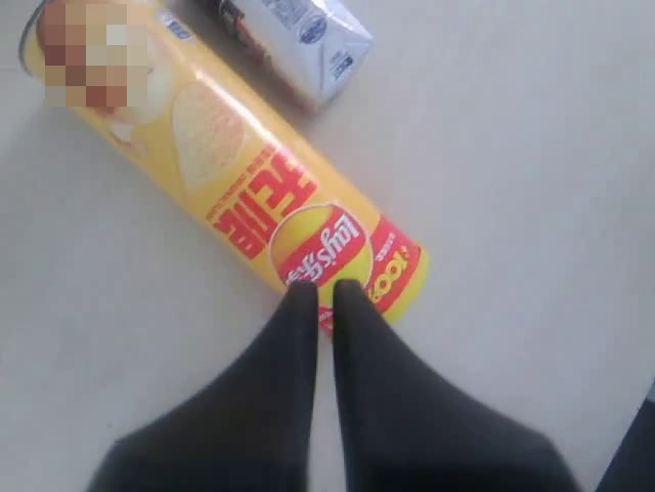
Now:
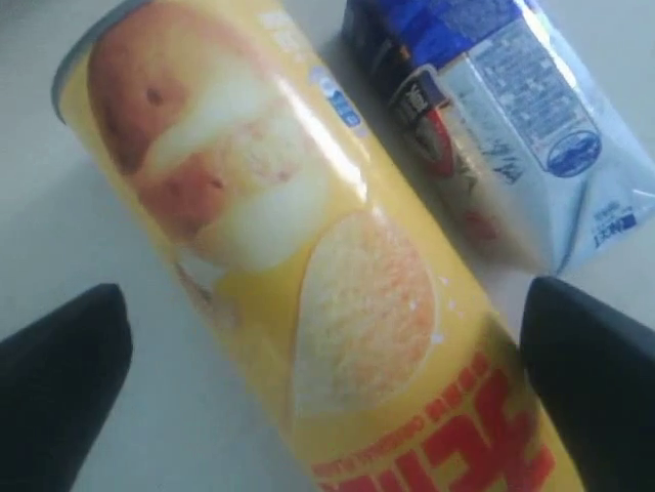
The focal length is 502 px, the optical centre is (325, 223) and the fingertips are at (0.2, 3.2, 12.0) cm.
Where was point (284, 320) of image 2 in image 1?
[168, 143]
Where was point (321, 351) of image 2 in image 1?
[189, 153]
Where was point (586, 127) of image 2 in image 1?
[317, 13]
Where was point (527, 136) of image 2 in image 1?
[287, 25]
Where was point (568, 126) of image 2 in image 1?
[307, 14]
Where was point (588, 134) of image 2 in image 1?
[318, 17]
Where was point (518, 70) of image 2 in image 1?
out of view
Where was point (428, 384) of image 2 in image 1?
[245, 158]
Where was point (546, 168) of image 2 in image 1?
[299, 41]
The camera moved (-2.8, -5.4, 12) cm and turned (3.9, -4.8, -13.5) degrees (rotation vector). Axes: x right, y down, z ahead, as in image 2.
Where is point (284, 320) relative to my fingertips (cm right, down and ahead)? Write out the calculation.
Match in image 1: (168, 143)
Lens distortion: small
Without the rotation = (168, 143) rotated by (-3.9, 4.8, 13.5) degrees = (232, 150)
Disparity in y = 150 − 320 = -170 px
Pixels from centre = 150 − 223 = -73 px
Depth = (focal length × move down − pixels from centre × move ahead) / disparity = (502 × (-5.4) − (-73) × 12) / (-170) = (-2710.8 − (-876)) / (-170) = -1834.8 / (-170) = 10.8 cm
Right of the camera = (x − centre x) × depth / focal length = (284 − 325) × 10.8 / 502 = -0.9 cm
Down from the camera = (y − centre y) × depth / focal length = (320 − 223) × 10.8 / 502 = 2.1 cm
From the fingertips = (right, down, depth) − fingertips = (-0.9, 2.1, 10.8) − (0.2, 3.2, 12.0) = (-1.1, -1.1, -1.2) cm
Between the fingers? maybe
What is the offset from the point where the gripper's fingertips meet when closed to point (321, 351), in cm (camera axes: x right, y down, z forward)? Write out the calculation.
Match in image 1: (189, 153)
Lens distortion: small
Without the rotation = (189, 153) rotated by (-3.9, 4.8, 13.5) degrees = (249, 164)
Disparity in y = 164 − 351 = -187 px
Pixels from centre = 164 − 223 = -59 px
Depth = (focal length × move down − pixels from centre × move ahead) / disparity = (502 × (-5.4) − (-59) × 12) / (-187) = (-2710.8 − (-708)) / (-187) = -2002.8 / (-187) = 10.7 cm
Right of the camera = (x − centre x) × depth / focal length = (321 − 325) × 10.7 / 502 = -0.1 cm
Down from the camera = (y − centre y) × depth / focal length = (351 − 223) × 10.7 / 502 = 2.7 cm
From the fingertips = (right, down, depth) − fingertips = (-0.1, 2.7, 10.7) − (0.2, 3.2, 12.0) = (-0.3, -0.5, -1.3) cm
Between the fingers? yes
